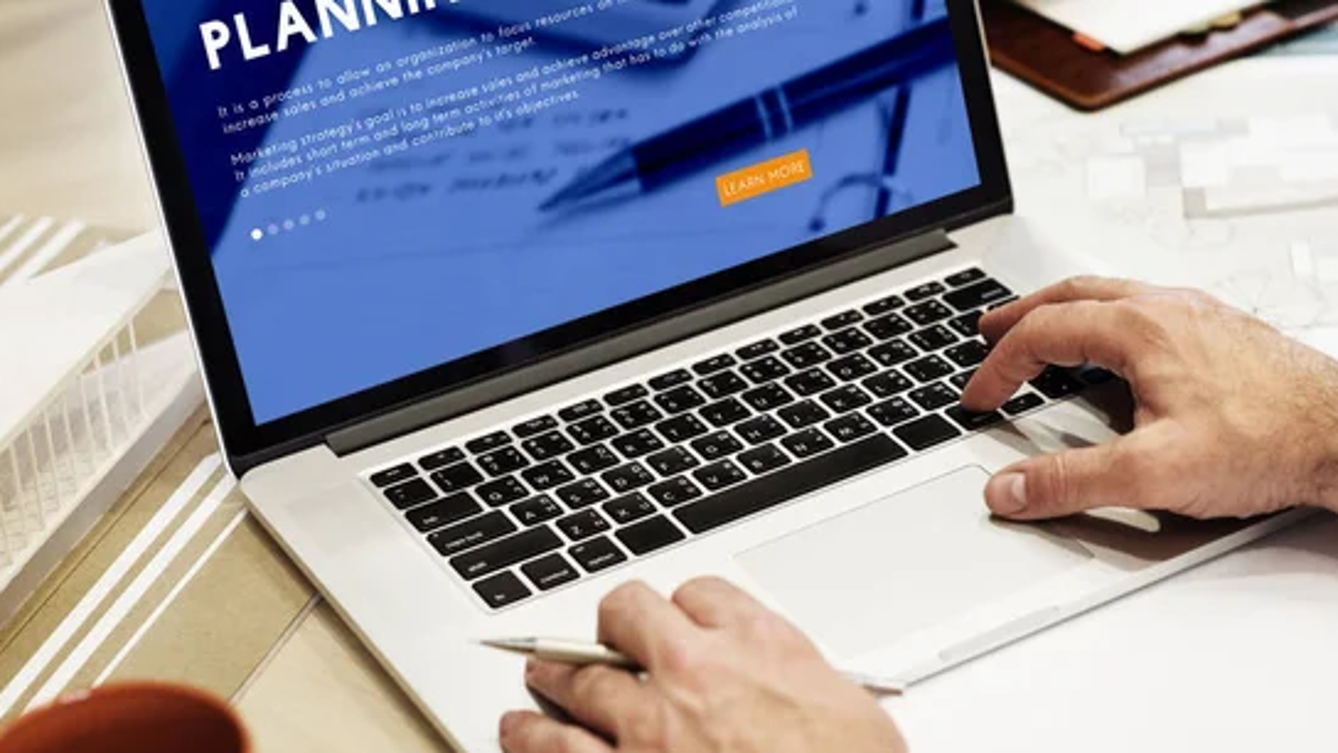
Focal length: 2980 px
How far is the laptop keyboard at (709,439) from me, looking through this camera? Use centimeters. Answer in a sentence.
The laptop keyboard at (709,439) sits 113.4 centimeters from the camera.
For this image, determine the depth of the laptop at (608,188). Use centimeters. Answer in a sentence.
The camera is separated from the laptop at (608,188) by 118.2 centimeters.
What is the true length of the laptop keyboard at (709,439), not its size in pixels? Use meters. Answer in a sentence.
Physically, the laptop keyboard at (709,439) is about 0.267 meters in length.
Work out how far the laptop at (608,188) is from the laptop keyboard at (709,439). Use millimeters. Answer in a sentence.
In the real scene, the laptop at (608,188) and the laptop keyboard at (709,439) are separated by 115 millimeters, point to point.
